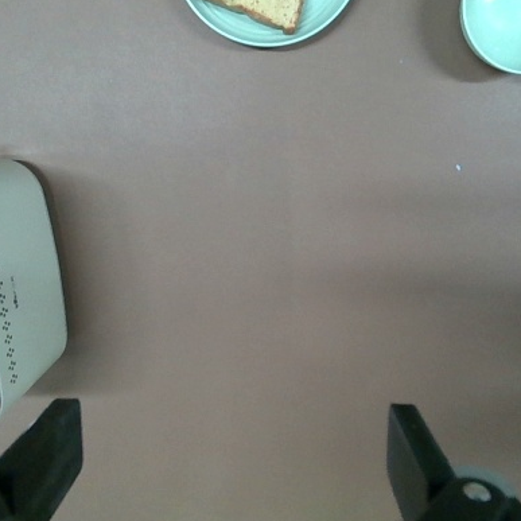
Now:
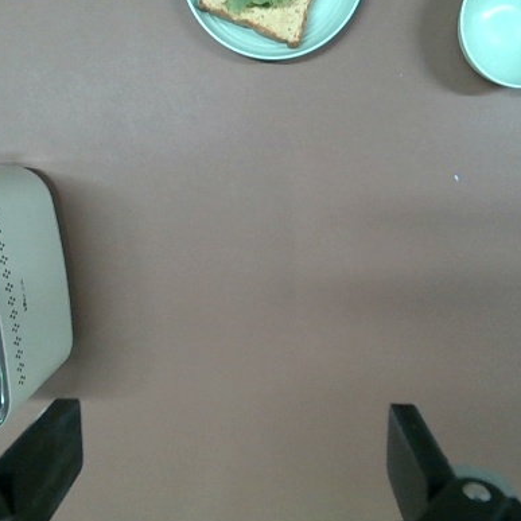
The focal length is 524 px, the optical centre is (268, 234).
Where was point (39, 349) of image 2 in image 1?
[32, 346]
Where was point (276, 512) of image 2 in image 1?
[276, 506]
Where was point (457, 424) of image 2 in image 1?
[458, 418]
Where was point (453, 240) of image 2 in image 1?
[454, 231]
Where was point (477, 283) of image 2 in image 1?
[479, 275]
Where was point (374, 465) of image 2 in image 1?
[375, 459]
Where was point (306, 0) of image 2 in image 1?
out of view
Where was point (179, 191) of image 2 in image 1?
[174, 183]
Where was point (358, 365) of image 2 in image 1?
[358, 359]
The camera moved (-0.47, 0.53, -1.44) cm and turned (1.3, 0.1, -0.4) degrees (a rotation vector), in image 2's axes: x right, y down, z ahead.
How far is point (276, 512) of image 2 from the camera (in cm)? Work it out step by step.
In image 1: (276, 506)
Lens distortion: small
Corrected for the turn = (276, 506) rotated by (-1.3, -0.1, 0.4) degrees = (273, 521)
Disparity in y = 521 - 512 = 9 px, too small to triangulate
Estimated depth: about 67.5 cm
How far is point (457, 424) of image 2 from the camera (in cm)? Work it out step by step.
In image 1: (458, 418)
Lens distortion: small
Corrected for the turn = (458, 418) rotated by (-1.3, -0.1, 0.4) degrees = (457, 433)
Disparity in y = 433 - 424 = 9 px, too small to triangulate
Estimated depth: about 64.8 cm
